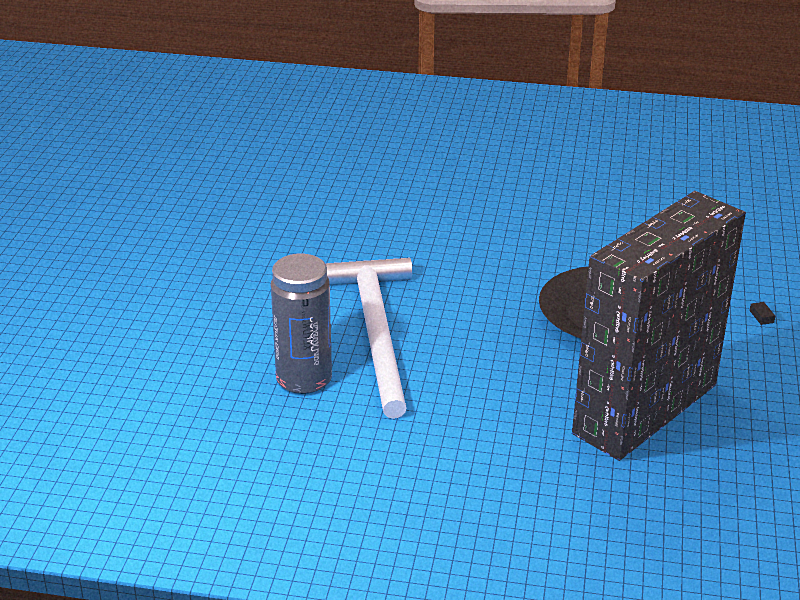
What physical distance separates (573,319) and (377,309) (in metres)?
0.230

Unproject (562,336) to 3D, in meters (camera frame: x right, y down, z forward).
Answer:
(0.187, 0.042, 1.574)

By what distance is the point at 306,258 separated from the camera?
1434 mm

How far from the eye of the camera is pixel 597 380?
1.368 meters

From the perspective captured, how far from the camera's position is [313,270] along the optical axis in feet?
4.643

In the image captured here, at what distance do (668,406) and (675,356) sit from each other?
0.216ft

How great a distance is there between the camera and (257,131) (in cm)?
199.1

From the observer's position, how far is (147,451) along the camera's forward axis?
140.3 cm

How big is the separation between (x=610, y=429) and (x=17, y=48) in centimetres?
130.7

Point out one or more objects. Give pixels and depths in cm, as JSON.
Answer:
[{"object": "jar", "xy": [301, 323], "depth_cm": 142.3}, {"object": "block", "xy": [762, 313], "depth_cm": 159.7}]

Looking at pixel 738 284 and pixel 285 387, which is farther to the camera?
pixel 738 284

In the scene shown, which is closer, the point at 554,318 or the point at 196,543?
the point at 196,543

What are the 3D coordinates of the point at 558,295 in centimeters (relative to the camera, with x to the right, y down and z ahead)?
(18.9, -0.5, 162.4)

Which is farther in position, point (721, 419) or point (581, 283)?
point (581, 283)

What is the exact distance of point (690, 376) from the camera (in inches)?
56.64

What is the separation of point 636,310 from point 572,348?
0.270 meters

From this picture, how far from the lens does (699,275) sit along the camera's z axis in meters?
1.355

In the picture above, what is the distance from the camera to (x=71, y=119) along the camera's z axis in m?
2.019
